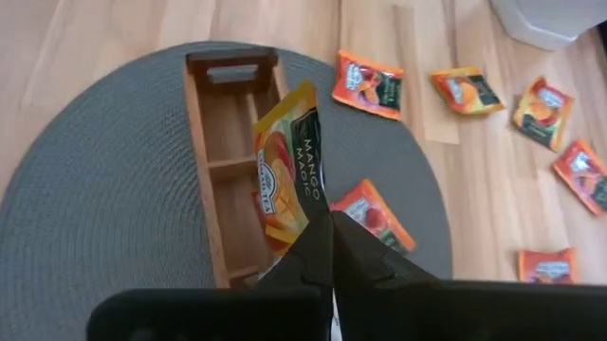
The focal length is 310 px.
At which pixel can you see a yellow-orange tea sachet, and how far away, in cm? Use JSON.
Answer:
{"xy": [288, 166], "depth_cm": 13.2}

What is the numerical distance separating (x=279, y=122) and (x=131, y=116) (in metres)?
0.191

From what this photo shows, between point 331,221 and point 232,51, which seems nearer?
point 331,221

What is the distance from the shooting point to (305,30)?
33.2 centimetres

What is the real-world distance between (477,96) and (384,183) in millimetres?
161

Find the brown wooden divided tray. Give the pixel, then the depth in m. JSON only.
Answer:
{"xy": [213, 142], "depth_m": 0.265}

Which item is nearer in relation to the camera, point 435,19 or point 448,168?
point 448,168

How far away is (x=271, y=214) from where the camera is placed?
14.7 centimetres

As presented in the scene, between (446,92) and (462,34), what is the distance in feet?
0.345

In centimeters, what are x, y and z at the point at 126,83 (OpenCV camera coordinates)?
(-15.6, -7.9, 27.3)

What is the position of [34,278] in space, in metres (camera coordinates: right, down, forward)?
(-0.191, 0.077, 0.219)

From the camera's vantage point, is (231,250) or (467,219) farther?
(467,219)

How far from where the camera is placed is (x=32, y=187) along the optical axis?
235 mm

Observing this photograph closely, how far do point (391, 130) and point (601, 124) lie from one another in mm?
295

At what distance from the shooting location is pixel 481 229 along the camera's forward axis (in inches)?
12.03

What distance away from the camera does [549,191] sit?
337mm

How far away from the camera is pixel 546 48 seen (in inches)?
15.73

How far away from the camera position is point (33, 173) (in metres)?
0.238

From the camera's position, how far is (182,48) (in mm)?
295
